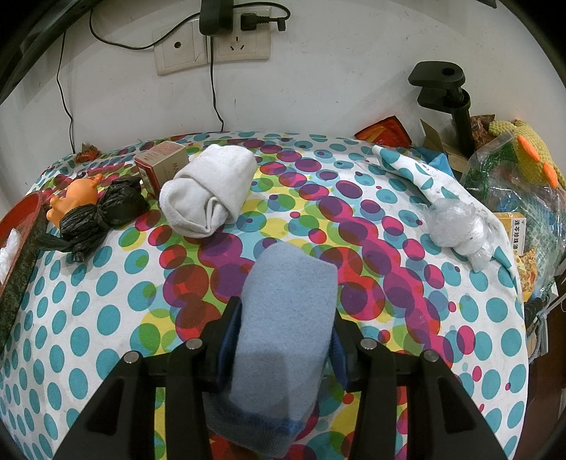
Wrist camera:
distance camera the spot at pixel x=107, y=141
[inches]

About 11.5 inches

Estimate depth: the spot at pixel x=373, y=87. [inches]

About 8.9 inches

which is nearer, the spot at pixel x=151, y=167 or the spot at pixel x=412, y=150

The spot at pixel x=151, y=167

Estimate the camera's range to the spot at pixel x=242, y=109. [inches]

About 10.7 inches

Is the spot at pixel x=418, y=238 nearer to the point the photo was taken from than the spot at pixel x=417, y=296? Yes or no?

No

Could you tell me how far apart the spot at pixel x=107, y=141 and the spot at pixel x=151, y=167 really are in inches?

About 11.8 inches

